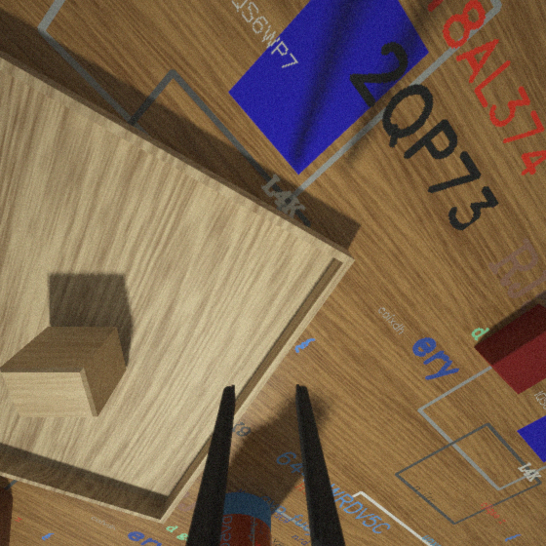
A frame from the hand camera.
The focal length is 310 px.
<question>Checking: how far is point (482, 156) from my camera right now? Reply in plain English.</question>
<answer>That's 14.4 cm.</answer>
<question>Given 20 cm, is point (506, 128) nearer the camera than that?</question>
<answer>yes</answer>
<question>Tell me the distance from the camera to the tray at (145, 279). Reply in plain English.</question>
<answer>Estimated at 16.2 cm.</answer>
<question>What's the distance between the block at (65, 371) and the tray at (145, 279)? Reply in plain English.</question>
<answer>Somewhere around 5.4 cm.</answer>
<question>What's the straight distance from point (18, 288) over to point (480, 324)? Reply in plain English.</question>
<answer>It's about 25.7 cm.</answer>
<question>Can you tell how far the block at (65, 371) is from the camera? Reply in plain English.</question>
<answer>I'd estimate 14.0 cm.</answer>
<question>I want to know how far point (23, 176) is from point (472, 97). Reply in plain English.</question>
<answer>Around 20.3 cm, point to point.</answer>
